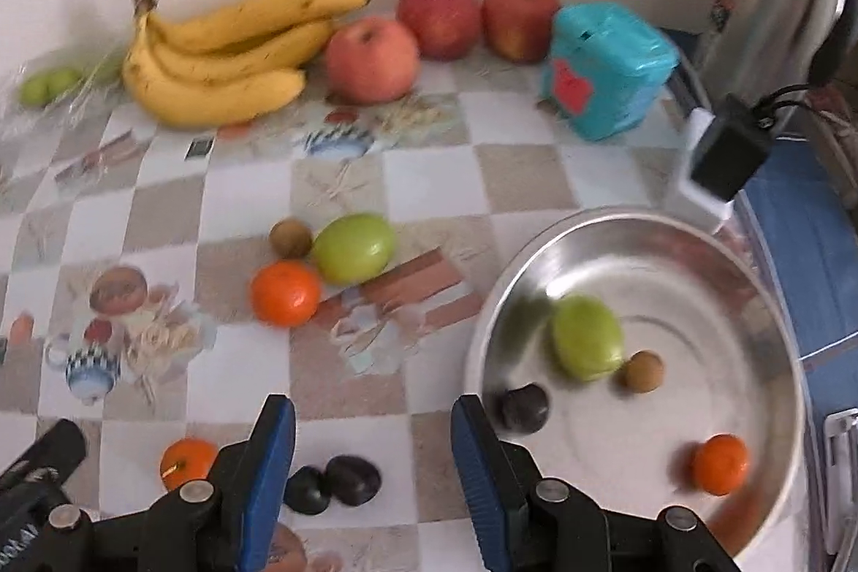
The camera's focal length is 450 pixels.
I'm curious how wide the green fruit at pixel 353,250 is. Roughly is fine. Tell me briefly.
Probably around 5 centimetres.

What's the distance from my viewpoint to the teal box at pixel 609,65? Roughly is fine. Tell me briefly.
24 centimetres from the camera.

How far from the green fruit at pixel 353,250 is the teal box at pixel 609,65? Roughly is fine. Tell me briefly.
Somewhere around 21 centimetres.

What depth would a depth sensor at the camera report for the green fruit at pixel 353,250? Roughly is fine. Tell me briefly.
The depth is 24 centimetres.

